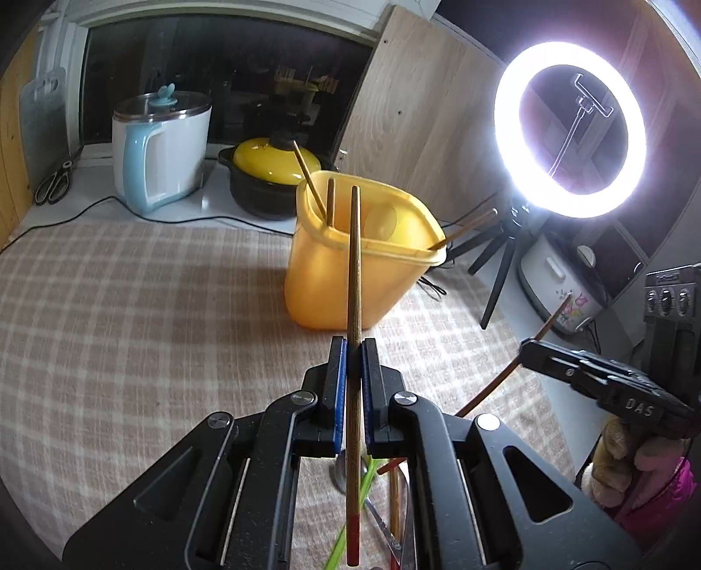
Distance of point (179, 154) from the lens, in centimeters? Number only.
29.4
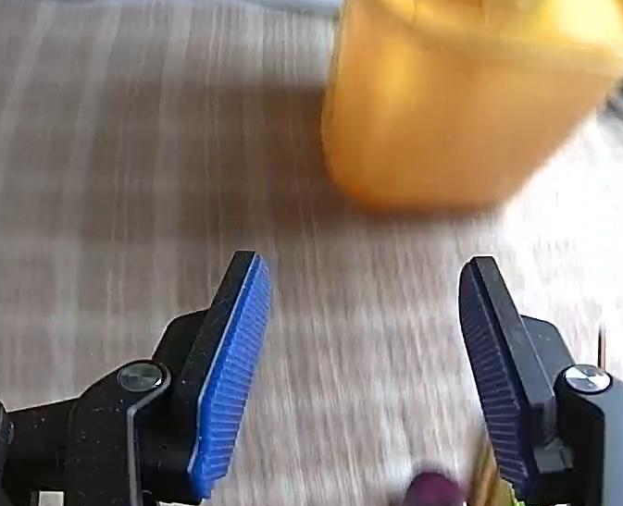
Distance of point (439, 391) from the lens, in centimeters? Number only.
26.3
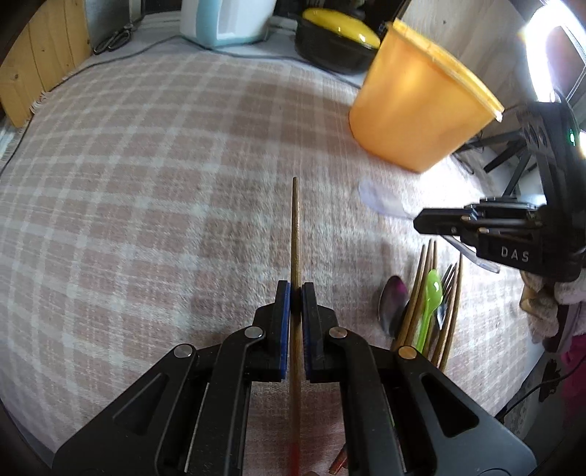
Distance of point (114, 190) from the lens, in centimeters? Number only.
13.7
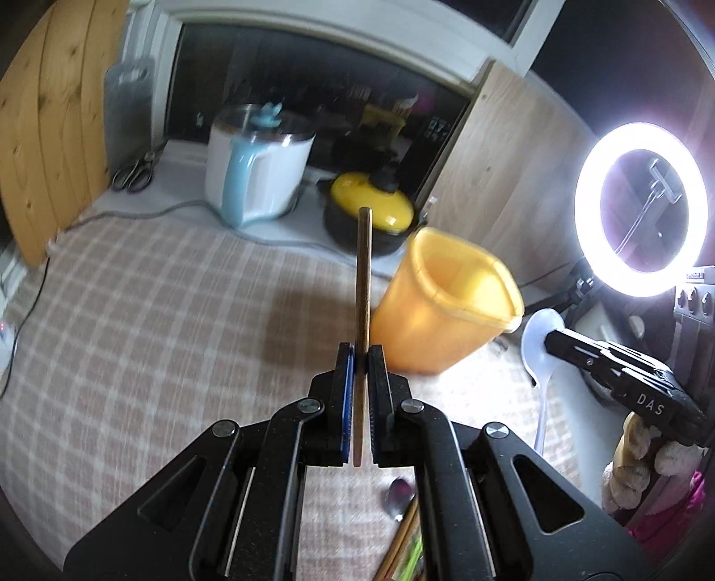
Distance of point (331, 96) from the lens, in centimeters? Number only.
44.9
